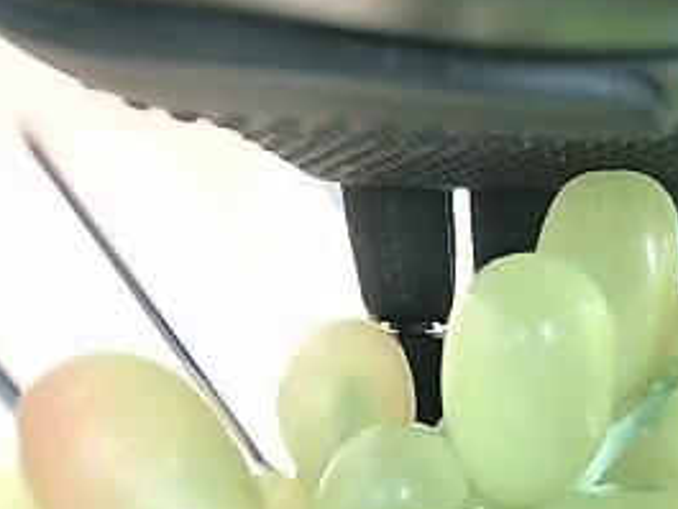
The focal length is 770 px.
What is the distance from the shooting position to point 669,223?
0.09 metres

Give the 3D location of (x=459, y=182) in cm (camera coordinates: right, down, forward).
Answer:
(1.6, -1.0, 10.5)

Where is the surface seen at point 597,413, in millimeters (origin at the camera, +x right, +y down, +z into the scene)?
(28, 17, 81)

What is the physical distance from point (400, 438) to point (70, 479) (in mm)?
33

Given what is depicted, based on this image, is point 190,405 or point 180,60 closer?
point 180,60

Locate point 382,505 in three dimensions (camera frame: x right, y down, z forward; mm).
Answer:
(4, 27, 84)

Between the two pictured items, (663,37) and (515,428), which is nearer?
(663,37)

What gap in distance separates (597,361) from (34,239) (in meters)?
0.32

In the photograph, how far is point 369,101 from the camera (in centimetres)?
6.7

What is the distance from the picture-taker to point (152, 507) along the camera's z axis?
8.6 cm

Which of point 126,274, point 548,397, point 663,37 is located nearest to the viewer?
point 663,37

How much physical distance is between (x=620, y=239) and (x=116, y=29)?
0.177ft

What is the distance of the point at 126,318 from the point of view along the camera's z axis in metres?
0.38

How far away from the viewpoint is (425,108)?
0.07 meters

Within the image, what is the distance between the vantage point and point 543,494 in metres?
0.08

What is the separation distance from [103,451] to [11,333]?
0.28 metres

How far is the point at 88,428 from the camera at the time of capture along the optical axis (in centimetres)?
8.8

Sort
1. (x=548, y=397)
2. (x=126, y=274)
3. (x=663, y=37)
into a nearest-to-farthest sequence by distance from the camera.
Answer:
(x=663, y=37), (x=548, y=397), (x=126, y=274)

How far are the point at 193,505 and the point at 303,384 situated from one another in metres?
0.03

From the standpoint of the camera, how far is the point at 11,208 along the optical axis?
1.188 ft

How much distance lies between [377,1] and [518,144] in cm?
3.1

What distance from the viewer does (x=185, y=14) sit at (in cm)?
6.3
